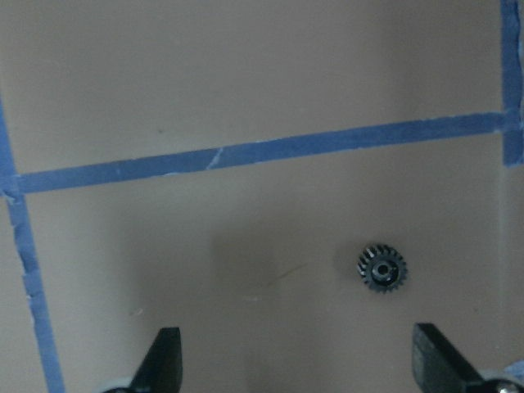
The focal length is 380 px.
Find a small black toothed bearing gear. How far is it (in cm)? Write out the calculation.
Pixel: (381, 266)
Edge pixels: (363, 250), (399, 285)
Apparent size = √((399 - 363)² + (285 - 250)²) = 50 px
Actual size ≈ 2.3 cm
Depth = focal length · actual size / apparent size = 380 · 2.3 / 50 = 17.5 cm
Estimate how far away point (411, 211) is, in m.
0.183
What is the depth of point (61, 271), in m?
0.195
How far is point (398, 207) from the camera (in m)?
0.183
